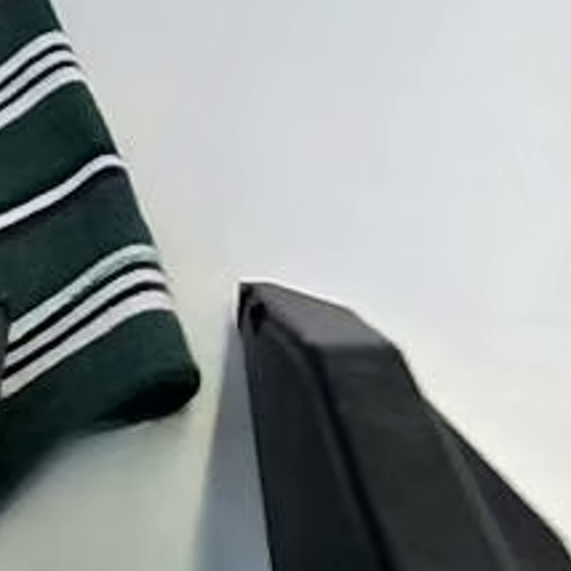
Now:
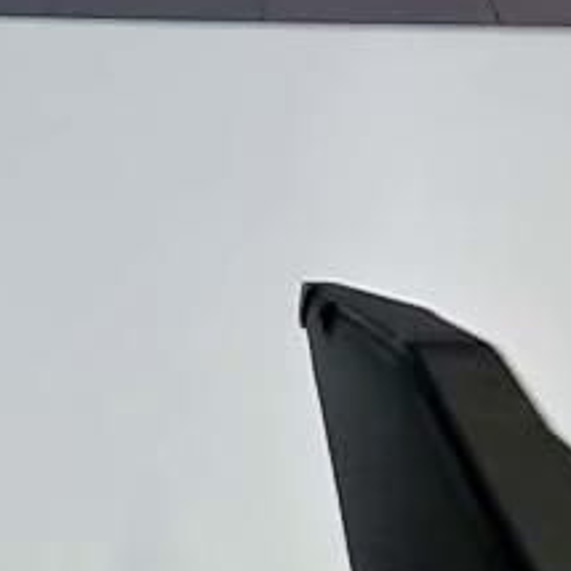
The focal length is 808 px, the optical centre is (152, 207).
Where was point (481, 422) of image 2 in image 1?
on the gripper
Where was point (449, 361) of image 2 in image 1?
on the gripper
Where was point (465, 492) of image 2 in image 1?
on the gripper
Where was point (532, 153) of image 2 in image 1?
out of view
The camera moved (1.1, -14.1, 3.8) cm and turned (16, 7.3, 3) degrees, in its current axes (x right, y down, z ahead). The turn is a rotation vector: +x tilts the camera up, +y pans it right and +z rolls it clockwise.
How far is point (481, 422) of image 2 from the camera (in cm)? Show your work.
In image 1: it moves with the camera, so can't triangulate
Depth by eye ≈ 6.4 cm
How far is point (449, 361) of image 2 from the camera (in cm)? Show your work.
In image 1: it moves with the camera, so can't triangulate
Depth by eye ≈ 7.0 cm
